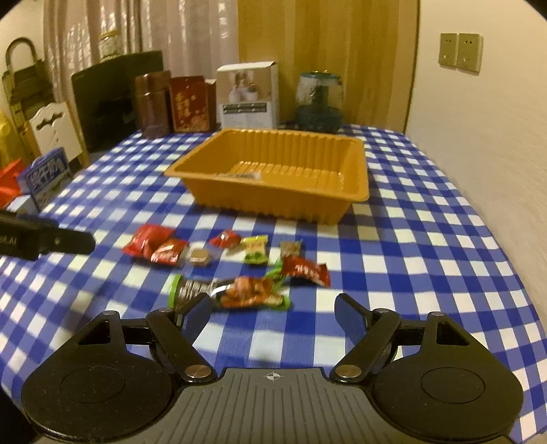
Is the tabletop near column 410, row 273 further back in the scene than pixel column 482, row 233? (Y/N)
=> N
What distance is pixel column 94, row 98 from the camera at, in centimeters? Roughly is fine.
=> 72 cm
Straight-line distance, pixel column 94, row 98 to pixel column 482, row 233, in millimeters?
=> 1240 mm
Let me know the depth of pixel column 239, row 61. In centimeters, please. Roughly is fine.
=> 59 cm
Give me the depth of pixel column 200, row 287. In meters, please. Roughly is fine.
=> 0.23 m
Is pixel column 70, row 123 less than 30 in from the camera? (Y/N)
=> N
